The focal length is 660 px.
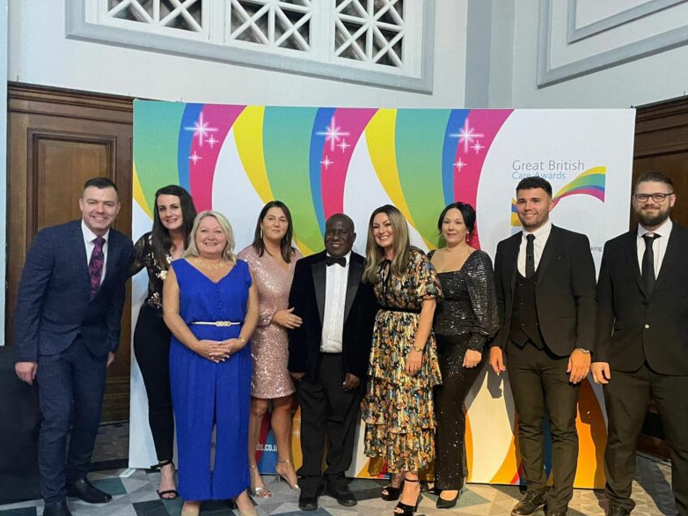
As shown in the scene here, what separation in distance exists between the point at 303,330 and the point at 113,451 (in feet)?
6.34

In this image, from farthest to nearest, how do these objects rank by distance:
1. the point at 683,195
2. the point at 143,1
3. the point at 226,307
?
the point at 143,1 > the point at 683,195 > the point at 226,307

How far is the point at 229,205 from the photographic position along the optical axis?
13.4 feet

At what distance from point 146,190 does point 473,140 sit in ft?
6.58

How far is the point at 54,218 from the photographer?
16.9 ft

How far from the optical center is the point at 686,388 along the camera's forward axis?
301 centimetres

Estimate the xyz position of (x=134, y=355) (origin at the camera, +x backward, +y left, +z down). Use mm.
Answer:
(-3903, 1232, 573)

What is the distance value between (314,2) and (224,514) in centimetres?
443

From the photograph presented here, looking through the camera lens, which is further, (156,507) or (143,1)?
(143,1)

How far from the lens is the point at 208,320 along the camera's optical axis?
3323mm

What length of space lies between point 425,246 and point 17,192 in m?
3.14

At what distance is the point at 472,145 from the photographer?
3.96m

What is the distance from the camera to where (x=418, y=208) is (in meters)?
4.01

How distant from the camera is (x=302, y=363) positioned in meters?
3.61

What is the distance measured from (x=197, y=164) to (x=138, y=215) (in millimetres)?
470

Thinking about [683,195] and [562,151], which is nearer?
[562,151]

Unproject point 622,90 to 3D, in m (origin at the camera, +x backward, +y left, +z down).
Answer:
(-5.21, -2.23, -1.34)

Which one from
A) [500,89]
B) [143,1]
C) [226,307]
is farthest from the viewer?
[500,89]

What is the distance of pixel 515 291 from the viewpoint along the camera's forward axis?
137 inches

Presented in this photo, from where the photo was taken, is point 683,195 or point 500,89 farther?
point 500,89

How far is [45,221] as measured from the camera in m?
5.12

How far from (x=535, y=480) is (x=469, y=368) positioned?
70 centimetres

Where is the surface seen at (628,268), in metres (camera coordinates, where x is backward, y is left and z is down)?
(-3.19, -1.40, 0.05)
